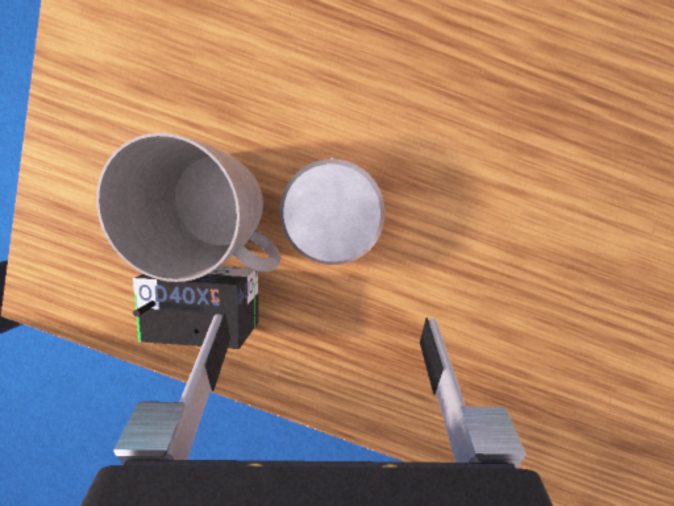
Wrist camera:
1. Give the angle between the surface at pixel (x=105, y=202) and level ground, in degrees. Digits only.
88
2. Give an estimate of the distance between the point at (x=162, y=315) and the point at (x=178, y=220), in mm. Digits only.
86
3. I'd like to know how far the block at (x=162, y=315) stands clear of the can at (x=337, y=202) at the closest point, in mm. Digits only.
48
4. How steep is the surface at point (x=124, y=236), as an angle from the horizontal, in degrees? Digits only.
89
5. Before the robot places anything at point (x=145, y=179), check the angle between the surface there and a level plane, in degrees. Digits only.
84
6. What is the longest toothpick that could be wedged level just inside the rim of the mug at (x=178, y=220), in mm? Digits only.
95
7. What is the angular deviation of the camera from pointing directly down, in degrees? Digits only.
13
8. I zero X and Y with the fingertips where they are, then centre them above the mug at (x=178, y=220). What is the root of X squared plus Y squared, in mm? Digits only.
122
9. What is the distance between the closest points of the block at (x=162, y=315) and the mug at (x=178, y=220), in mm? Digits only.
12
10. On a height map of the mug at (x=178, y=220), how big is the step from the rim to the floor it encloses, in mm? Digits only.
82
